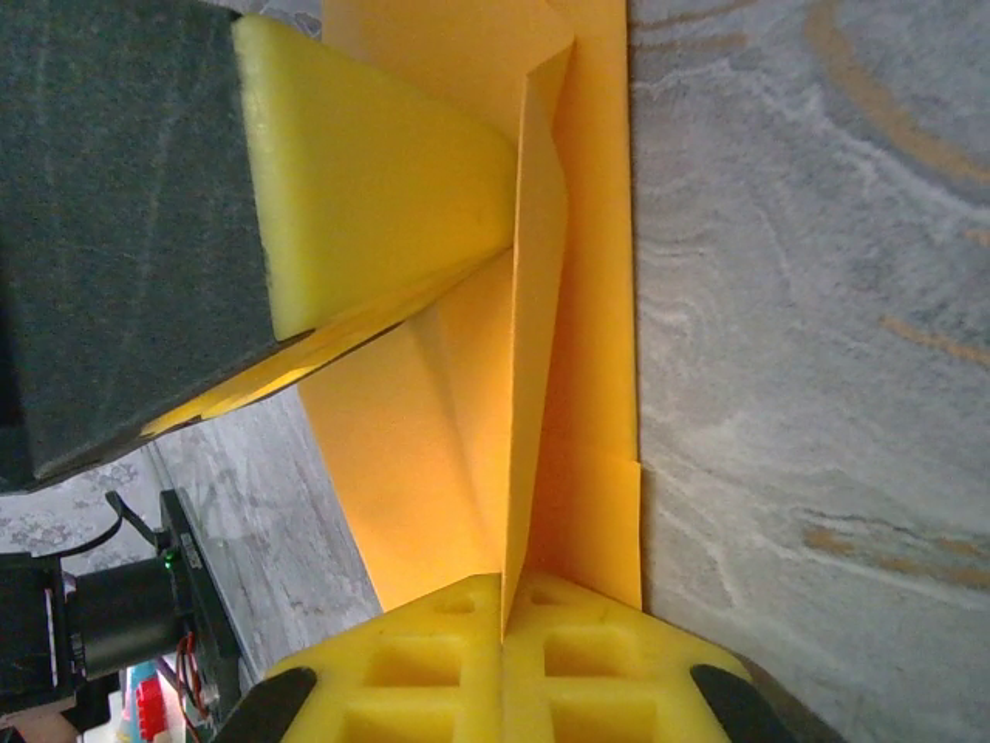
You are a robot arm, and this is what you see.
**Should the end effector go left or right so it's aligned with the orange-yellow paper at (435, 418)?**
left

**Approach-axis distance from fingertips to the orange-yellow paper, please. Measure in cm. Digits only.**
3.2

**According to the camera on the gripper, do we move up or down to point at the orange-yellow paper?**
up

